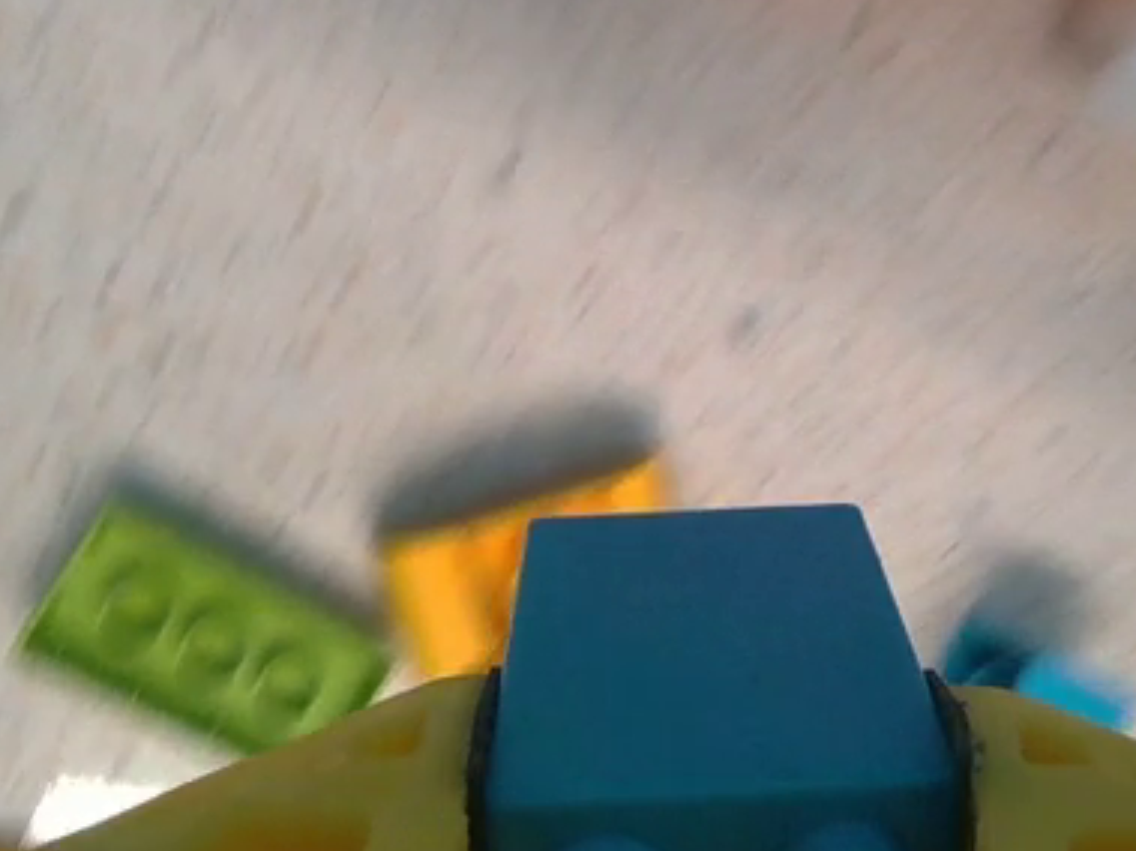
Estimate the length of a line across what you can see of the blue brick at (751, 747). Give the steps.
True span: about 3.0 cm
Edges: (494, 761), (942, 737)
Span in pixels = sqrt((942 - 494)^2 + (761 - 737)^2) = 449 px
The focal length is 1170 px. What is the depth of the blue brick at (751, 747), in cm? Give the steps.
Depth = focal length * true span / span in pixels = 1170 * 3.0 / 449 = 7.8 cm
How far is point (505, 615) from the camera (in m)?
0.231
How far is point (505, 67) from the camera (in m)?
0.243
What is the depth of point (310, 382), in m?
0.237
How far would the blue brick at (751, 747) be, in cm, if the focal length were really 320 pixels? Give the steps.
Depth = focal length * true span / span in pixels = 320 * 3.0 / 449 = 2.1 cm
